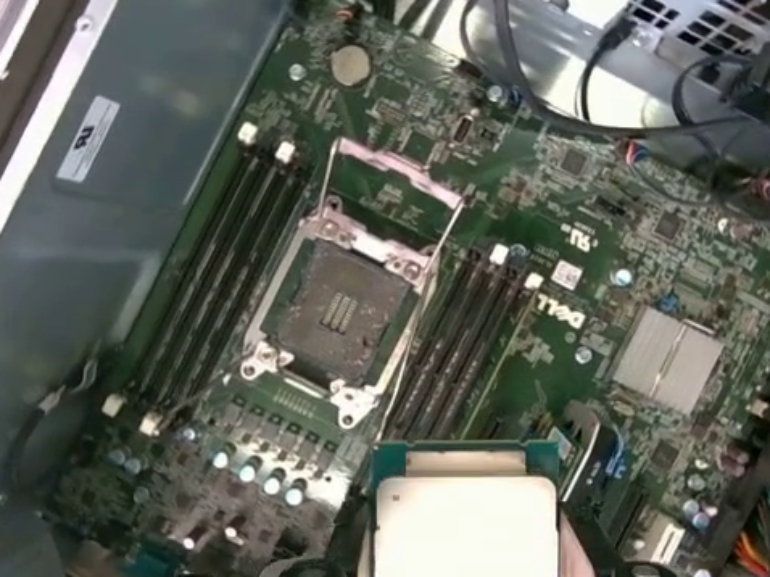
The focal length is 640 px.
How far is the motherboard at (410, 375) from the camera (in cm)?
32.5
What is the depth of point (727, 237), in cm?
32.9
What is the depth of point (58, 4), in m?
0.171
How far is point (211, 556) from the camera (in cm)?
32.3
